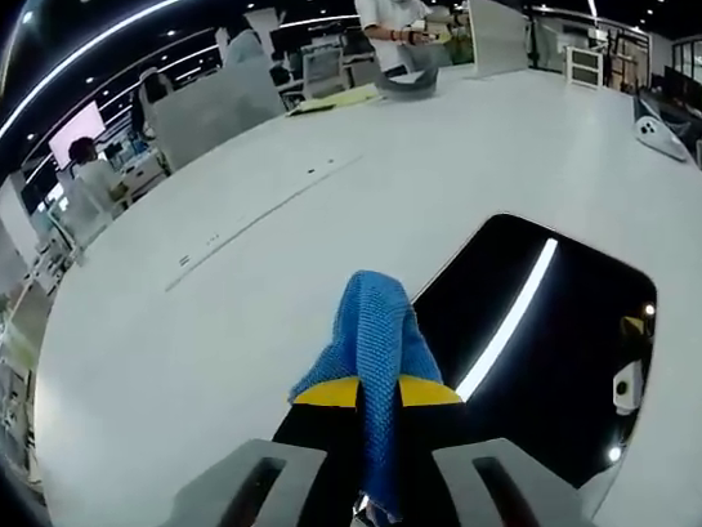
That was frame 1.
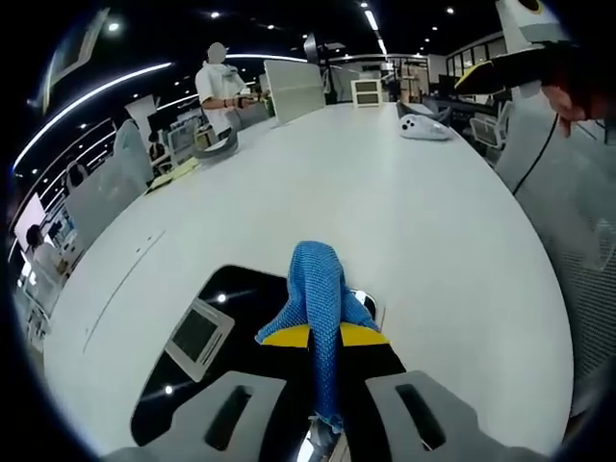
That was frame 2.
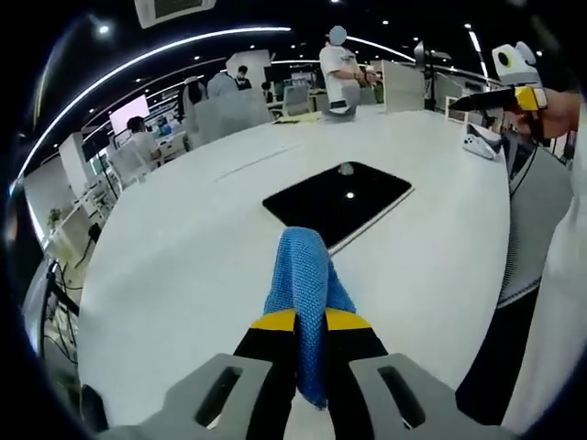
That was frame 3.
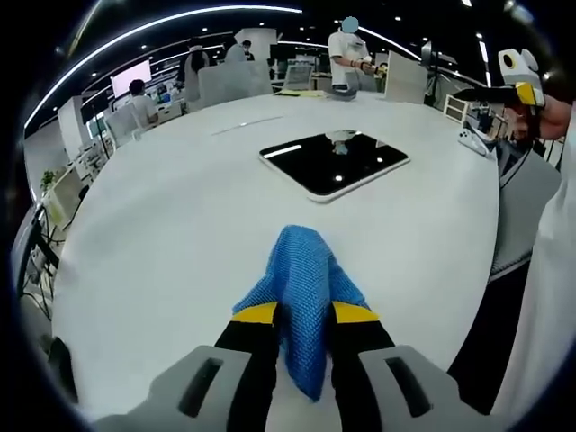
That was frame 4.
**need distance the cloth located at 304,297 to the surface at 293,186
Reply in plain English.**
The cloth located at 304,297 and the surface at 293,186 are 15.7 cm apart.

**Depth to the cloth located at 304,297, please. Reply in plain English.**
The photo places the cloth located at 304,297 at a depth of 10.1 cm.

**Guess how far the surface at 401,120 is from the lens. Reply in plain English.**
From where the picture was taken, the surface at 401,120 is about 54.4 cm away.

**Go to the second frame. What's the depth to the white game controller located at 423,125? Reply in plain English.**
Along the camera's viewing axis, the white game controller located at 423,125 is 40.4 cm out.

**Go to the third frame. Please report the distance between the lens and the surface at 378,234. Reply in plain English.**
The depth of the surface at 378,234 is 23.8 cm.

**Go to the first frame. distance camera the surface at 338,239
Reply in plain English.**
The distance from the camera to the surface at 338,239 is 23.1 cm.

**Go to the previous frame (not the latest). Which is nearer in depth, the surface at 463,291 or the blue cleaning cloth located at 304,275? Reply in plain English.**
Between the surface at 463,291 and the blue cleaning cloth located at 304,275, the one that comes first in depth is the blue cleaning cloth located at 304,275.

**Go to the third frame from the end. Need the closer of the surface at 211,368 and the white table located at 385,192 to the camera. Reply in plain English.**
In the comparison between the surface at 211,368 and the white table located at 385,192, the closer to the camera is the surface at 211,368.

